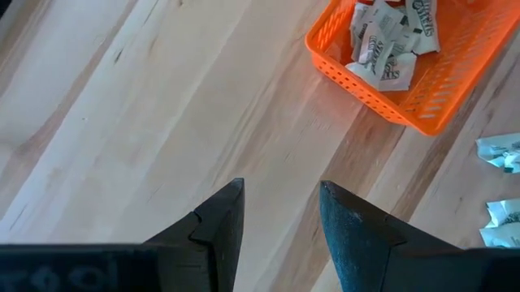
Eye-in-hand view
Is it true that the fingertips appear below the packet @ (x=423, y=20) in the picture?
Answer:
Yes.
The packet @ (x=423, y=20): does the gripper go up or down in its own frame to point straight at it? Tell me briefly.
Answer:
The gripper should go up.
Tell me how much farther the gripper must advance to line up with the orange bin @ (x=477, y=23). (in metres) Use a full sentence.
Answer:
Counting only the direction the gripper points, the orange bin @ (x=477, y=23) is ahead of the jaw tips by 0.149 m.
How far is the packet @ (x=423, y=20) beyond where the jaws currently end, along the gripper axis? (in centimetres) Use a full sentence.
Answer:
Moving straight along its axis, the tool tip reaches the level of the packet @ (x=423, y=20) after 15.5 cm.
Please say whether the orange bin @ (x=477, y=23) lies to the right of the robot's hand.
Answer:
yes
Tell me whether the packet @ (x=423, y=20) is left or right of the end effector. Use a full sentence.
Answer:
Relative to my fingers, the packet @ (x=423, y=20) is on my right.
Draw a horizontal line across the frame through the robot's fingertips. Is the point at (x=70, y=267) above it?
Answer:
No.
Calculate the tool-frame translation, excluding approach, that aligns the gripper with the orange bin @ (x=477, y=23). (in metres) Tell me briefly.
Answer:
You'd move 0.172 m right and 0.080 m up.
